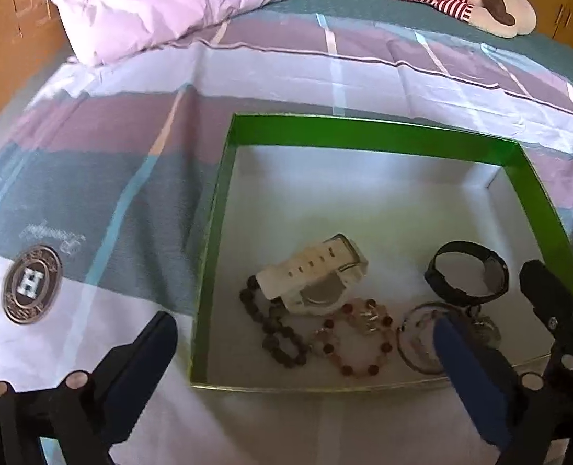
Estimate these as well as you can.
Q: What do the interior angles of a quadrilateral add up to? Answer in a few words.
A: 360 degrees
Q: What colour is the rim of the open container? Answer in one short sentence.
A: The rim is green.
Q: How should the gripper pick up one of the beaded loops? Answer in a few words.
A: Pinch gently and lift slowly.
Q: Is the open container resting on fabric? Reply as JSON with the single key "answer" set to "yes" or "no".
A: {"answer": "yes"}
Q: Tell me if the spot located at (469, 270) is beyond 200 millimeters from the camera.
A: yep
